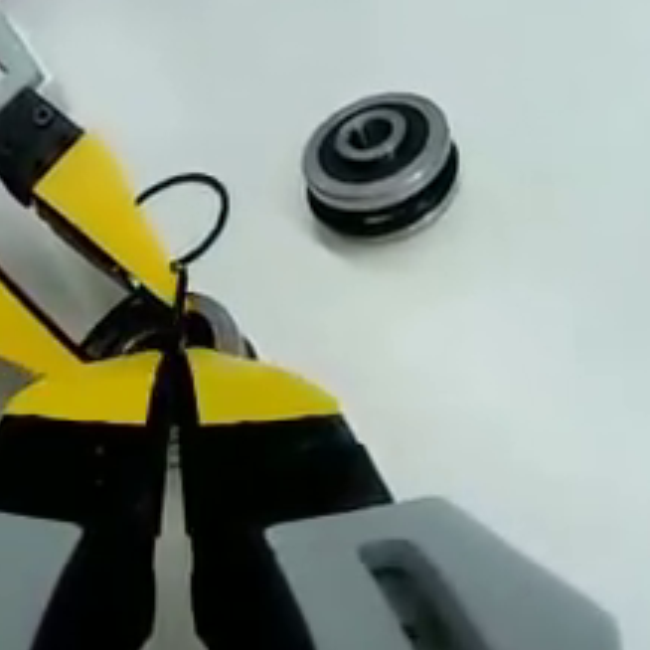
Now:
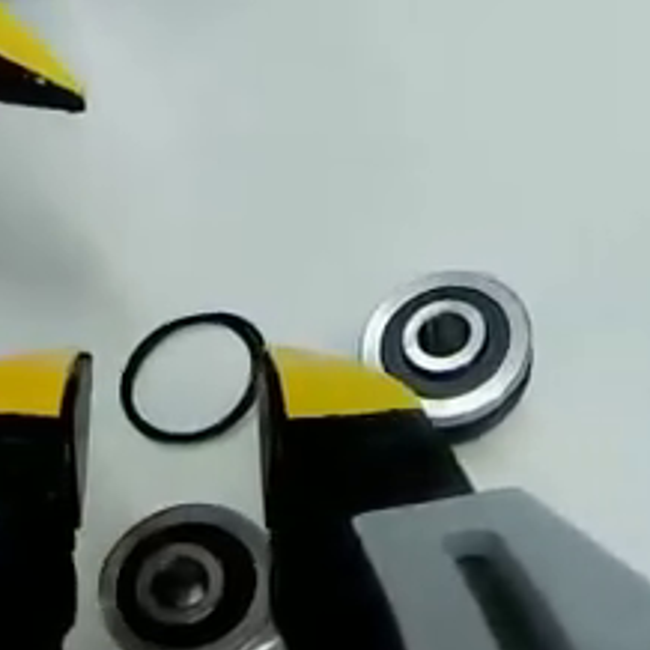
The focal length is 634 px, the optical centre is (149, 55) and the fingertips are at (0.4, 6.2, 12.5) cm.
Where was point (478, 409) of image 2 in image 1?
[398, 193]
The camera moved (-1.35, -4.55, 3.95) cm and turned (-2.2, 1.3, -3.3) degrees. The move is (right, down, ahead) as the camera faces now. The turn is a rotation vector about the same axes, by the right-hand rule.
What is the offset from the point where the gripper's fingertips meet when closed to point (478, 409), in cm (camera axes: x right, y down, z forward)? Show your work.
In image 1: (398, 193)
Lens distortion: too large to triangulate
Estimated depth ≈ 10.9 cm
Right of the camera ≈ 7.2 cm
Down from the camera ≈ 7.7 cm
From the fingertips = (right, down, depth) − fingertips = (7.2, 7.7, 10.9) − (0.4, 6.2, 12.5) = (6.8, 1.5, -1.6) cm
Would closing now pinch that exact spot? no
